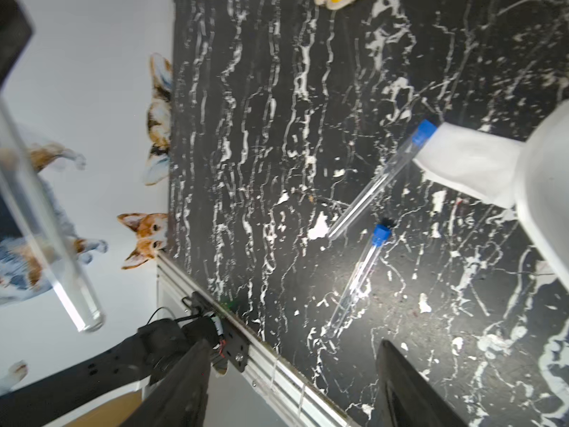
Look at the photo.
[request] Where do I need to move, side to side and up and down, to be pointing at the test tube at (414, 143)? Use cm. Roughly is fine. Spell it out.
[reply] right twelve centimetres and up four centimetres
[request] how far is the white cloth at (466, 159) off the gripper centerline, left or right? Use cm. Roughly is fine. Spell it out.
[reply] right fifteen centimetres
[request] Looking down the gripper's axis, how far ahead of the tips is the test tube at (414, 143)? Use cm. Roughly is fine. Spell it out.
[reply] eighteen centimetres
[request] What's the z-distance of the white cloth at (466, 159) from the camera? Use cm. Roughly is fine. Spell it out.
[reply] twenty-one centimetres
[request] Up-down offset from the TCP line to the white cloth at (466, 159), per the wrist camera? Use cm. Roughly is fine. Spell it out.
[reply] up four centimetres
